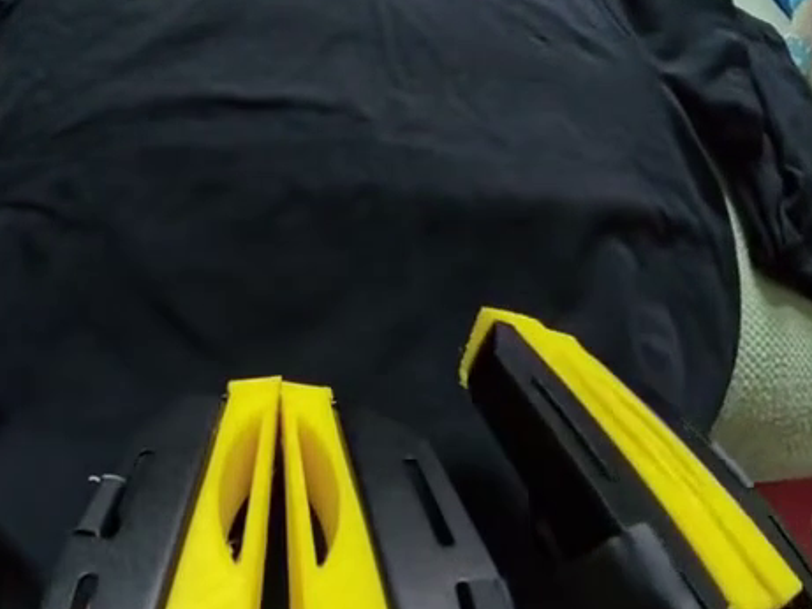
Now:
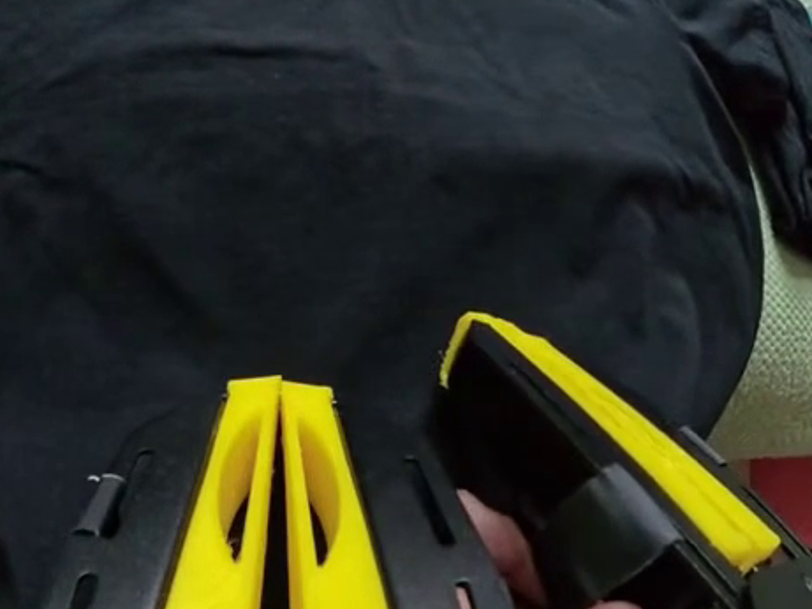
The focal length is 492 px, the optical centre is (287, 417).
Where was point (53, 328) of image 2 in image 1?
[66, 361]
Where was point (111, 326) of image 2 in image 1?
[121, 360]
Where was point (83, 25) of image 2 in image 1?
[95, 74]
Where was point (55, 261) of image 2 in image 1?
[69, 298]
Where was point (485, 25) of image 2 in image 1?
[471, 75]
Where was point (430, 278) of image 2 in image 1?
[419, 317]
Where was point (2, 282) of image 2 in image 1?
[18, 316]
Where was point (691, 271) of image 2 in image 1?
[669, 304]
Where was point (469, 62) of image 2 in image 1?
[456, 111]
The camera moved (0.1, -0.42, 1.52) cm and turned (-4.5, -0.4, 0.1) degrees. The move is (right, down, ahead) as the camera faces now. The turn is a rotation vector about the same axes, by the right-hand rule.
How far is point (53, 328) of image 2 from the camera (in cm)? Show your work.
Match in image 1: (66, 361)
Lens distortion: too large to triangulate
Depth by eye ≈ 21.6 cm
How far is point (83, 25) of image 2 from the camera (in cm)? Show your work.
Match in image 1: (95, 74)
Lens distortion: too large to triangulate
Depth by eye ≈ 22.9 cm
